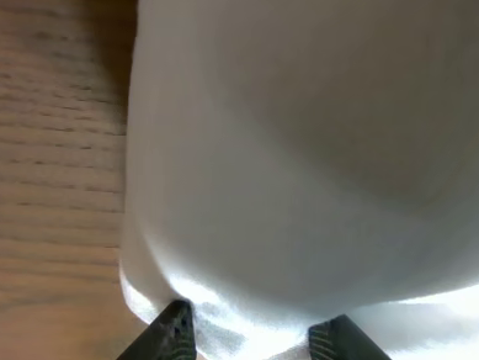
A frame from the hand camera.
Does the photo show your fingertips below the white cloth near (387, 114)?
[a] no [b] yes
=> b
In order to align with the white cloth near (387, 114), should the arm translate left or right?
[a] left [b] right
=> b
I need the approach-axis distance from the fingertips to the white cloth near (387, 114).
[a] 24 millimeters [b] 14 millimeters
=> a
